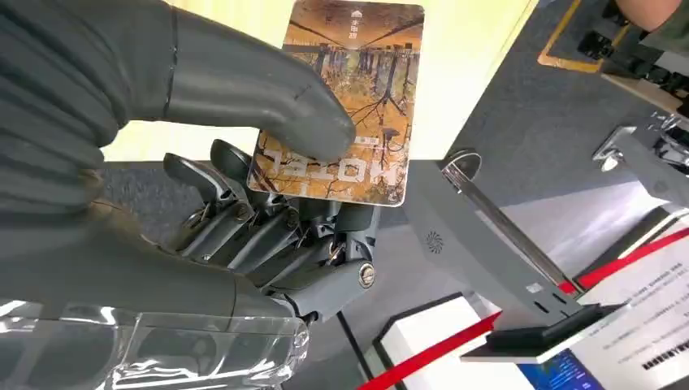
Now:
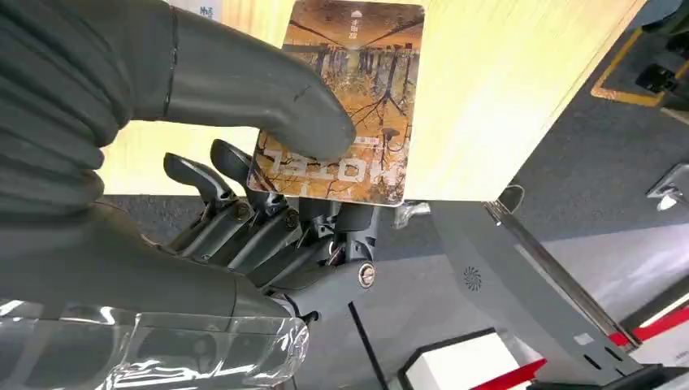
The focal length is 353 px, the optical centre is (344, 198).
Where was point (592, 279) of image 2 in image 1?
[548, 239]
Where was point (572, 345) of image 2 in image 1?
[524, 294]
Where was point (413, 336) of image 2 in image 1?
[386, 305]
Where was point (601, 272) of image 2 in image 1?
[555, 233]
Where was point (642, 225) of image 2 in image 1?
[589, 186]
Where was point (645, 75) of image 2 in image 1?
[585, 43]
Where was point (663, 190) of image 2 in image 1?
[606, 152]
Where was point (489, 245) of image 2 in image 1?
[449, 210]
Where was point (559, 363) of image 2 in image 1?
[513, 312]
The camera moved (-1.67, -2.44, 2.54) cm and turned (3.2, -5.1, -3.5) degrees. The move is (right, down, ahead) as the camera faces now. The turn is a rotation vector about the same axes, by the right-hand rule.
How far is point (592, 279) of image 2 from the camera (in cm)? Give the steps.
In image 1: (548, 239)
Lens distortion: small
Without the rotation = (548, 239) rotated by (-3.2, 5.1, 3.5) degrees = (591, 276)
Parallax in y = 276 - 279 = -3 px, too small to triangulate
Estimated depth ≈ 377.6 cm
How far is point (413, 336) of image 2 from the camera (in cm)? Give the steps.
In image 1: (386, 305)
Lens distortion: small
Without the rotation = (386, 305) rotated by (-3.2, 5.1, 3.5) degrees = (412, 332)
Parallax in y = 332 - 336 = -4 px, too small to triangulate
Estimated depth ≈ 301.2 cm
